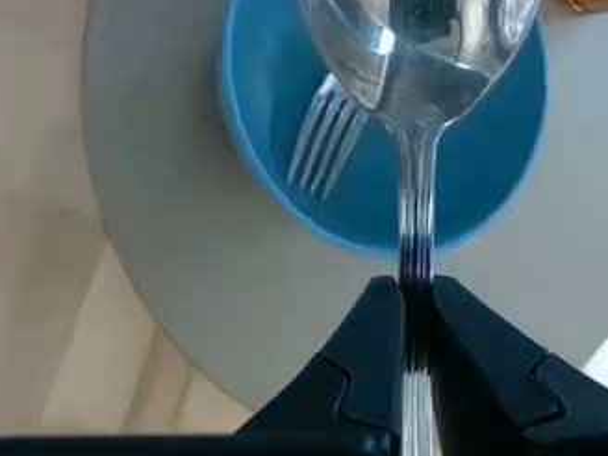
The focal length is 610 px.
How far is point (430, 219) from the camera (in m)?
0.106
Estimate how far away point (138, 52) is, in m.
0.259
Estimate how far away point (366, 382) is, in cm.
6.8
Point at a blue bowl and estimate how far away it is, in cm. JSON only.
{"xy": [269, 65], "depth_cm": 27.3}
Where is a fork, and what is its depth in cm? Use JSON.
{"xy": [336, 117], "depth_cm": 28.3}
